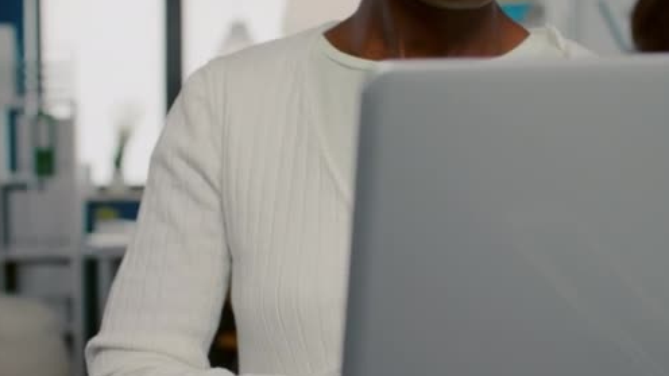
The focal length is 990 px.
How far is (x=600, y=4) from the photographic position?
3603 mm

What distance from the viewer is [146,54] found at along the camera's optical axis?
215 inches

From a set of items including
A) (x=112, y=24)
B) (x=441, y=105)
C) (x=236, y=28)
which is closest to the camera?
(x=441, y=105)

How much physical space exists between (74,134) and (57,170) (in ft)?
0.64

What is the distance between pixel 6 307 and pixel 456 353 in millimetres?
3905

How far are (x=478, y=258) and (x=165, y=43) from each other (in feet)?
17.5

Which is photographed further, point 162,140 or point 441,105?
point 162,140

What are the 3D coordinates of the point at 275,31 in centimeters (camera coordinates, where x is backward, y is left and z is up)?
(-553, 33, 88)

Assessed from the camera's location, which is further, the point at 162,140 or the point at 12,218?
the point at 12,218

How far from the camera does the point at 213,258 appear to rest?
0.71 metres

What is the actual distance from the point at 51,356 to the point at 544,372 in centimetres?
386

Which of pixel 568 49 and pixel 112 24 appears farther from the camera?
pixel 112 24

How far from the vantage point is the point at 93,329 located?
509cm

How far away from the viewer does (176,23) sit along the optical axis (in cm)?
546

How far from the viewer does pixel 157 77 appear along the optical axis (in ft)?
18.0

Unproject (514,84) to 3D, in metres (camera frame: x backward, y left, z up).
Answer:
(-0.30, -0.05, 0.03)

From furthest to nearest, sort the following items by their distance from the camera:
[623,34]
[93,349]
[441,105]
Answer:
[623,34] > [93,349] > [441,105]

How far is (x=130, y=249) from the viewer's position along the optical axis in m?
0.71

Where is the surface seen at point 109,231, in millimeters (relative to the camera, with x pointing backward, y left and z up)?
(-4866, 1114, -214)

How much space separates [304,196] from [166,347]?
0.46 feet

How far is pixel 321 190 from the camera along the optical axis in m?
0.69

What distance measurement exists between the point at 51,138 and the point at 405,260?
4456mm

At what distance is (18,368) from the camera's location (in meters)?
3.74
